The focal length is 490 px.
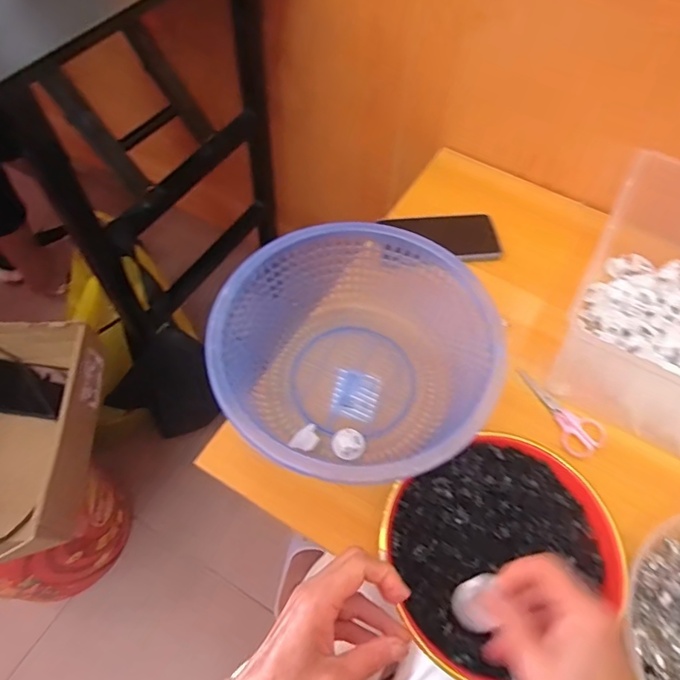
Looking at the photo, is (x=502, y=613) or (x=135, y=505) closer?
(x=502, y=613)

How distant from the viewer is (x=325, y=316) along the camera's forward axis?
23.43 inches

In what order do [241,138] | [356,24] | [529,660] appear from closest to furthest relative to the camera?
[529,660]
[356,24]
[241,138]

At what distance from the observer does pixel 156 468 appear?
937 mm

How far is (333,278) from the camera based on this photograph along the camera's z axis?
58.5 cm

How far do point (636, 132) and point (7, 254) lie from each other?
4.117ft

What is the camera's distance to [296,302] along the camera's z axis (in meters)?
0.58

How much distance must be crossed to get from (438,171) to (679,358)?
1.299 ft

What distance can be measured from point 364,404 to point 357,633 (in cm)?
24.2

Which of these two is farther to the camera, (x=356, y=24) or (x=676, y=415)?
(x=356, y=24)

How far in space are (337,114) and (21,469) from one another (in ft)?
2.37

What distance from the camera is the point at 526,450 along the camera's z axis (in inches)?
19.17

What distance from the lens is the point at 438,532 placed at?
1.465 ft

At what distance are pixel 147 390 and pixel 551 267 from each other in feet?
2.40

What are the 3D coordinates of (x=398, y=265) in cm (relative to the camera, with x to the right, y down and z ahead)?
(6.7, -8.4, 55.3)

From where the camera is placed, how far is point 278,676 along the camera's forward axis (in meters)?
0.29

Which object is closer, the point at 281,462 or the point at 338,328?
the point at 281,462

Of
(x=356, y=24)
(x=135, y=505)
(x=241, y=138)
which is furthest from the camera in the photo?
(x=135, y=505)

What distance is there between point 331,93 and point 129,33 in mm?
311

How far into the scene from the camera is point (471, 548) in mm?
444

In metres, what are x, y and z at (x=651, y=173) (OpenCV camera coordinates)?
(0.397, -0.211, 0.617)

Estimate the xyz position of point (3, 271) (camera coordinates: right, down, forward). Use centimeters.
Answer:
(-77.6, -15.8, 115.4)

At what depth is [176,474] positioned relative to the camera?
958mm
